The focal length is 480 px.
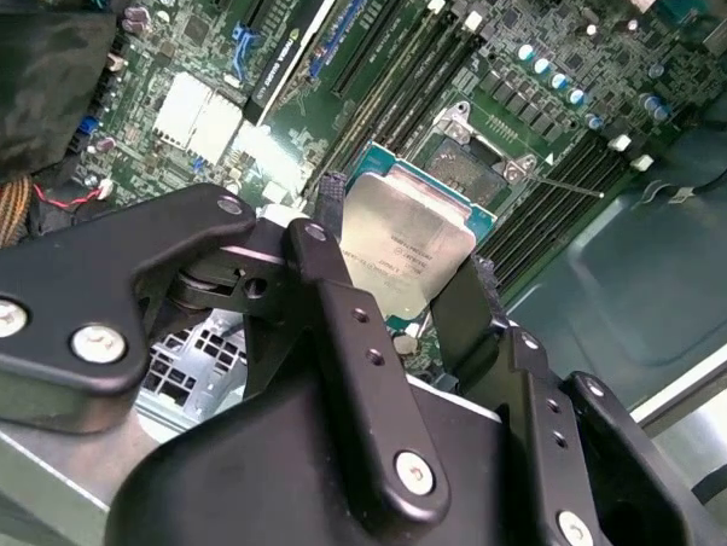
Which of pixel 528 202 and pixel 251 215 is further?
pixel 528 202

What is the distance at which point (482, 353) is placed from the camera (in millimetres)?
127

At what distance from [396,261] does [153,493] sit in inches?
4.23

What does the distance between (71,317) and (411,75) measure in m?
0.262

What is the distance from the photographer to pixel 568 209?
1.042 feet

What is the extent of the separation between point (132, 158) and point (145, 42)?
74 millimetres

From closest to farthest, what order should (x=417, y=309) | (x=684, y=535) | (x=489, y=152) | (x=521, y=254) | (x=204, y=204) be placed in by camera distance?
(x=684, y=535) → (x=204, y=204) → (x=417, y=309) → (x=489, y=152) → (x=521, y=254)

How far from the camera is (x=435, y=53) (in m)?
0.277

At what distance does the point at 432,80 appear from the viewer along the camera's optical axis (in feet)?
0.934

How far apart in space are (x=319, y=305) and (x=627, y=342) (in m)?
0.219

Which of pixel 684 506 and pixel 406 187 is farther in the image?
pixel 406 187

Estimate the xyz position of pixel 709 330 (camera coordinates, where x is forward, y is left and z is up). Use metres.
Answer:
(0.208, -0.151, -0.025)

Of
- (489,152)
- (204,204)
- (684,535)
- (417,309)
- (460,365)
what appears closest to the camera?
(684,535)

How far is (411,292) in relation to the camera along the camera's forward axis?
0.155m

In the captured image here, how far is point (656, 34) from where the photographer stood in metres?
0.266

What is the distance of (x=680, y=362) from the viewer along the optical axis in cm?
20.8

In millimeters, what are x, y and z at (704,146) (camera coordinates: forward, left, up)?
(272, -195, 72)

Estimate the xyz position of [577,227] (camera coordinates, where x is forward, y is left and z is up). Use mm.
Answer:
(325, -145, 31)

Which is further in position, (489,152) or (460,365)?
(489,152)

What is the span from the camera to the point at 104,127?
0.307m

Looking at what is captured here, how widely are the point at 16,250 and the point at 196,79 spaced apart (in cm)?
25.6

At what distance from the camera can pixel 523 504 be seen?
0.231 ft

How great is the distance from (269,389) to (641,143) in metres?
0.302
